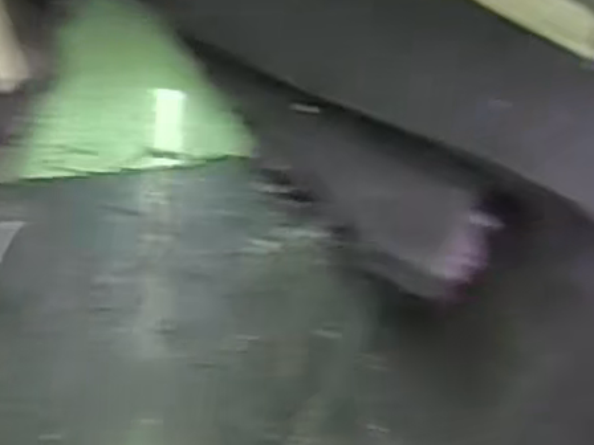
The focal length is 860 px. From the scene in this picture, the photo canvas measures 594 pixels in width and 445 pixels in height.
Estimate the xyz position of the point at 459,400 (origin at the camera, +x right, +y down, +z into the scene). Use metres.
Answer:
(0.065, 0.072, 0.349)

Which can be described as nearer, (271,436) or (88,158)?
(271,436)

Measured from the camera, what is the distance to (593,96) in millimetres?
393

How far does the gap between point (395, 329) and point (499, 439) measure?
0.194 feet

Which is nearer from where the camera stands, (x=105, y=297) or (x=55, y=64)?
(x=105, y=297)

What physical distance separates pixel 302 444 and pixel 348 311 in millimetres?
58

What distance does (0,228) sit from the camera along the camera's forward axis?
39.3cm

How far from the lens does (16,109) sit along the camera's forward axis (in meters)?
0.438

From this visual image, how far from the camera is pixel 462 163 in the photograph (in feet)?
1.245

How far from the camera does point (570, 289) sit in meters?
0.362

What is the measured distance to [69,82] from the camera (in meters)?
0.457

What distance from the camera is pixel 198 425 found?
352 millimetres

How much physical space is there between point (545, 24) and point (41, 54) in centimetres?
25.6

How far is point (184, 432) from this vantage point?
35.1 cm

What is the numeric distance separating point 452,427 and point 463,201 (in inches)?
3.61

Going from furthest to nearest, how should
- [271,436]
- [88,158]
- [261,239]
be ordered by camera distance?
[88,158]
[261,239]
[271,436]

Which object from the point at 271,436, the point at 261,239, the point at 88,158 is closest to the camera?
the point at 271,436

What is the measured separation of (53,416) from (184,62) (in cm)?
20.6

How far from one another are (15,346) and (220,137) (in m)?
0.146

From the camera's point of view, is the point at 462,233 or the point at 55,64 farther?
the point at 55,64

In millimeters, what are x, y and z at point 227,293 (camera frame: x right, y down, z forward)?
(-31, 31, 375)

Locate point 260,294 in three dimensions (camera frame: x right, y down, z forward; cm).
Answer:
(-1.6, 3.2, 37.3)

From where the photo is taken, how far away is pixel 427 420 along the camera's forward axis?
13.73 inches
